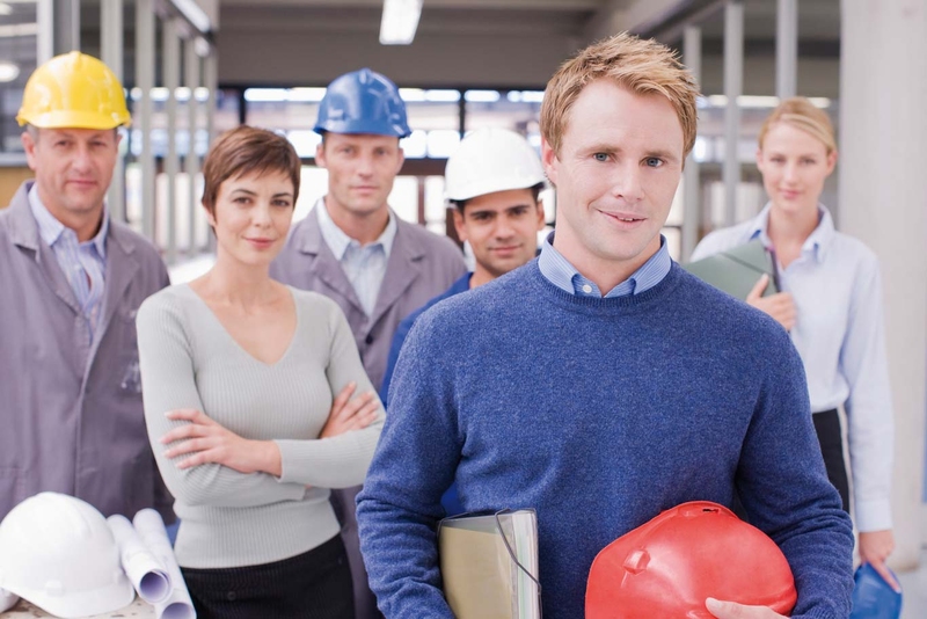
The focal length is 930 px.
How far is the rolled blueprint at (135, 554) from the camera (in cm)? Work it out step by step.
Opposite edges: (110, 516), (163, 600)
Physical span ≈ 19.1 cm
Apparent span = √((163 − 110)² + (600 − 516)²) = 99 px
Depth = focal length × physical span ÷ apparent span = 930 × 19.1 ÷ 99 = 179.4 cm
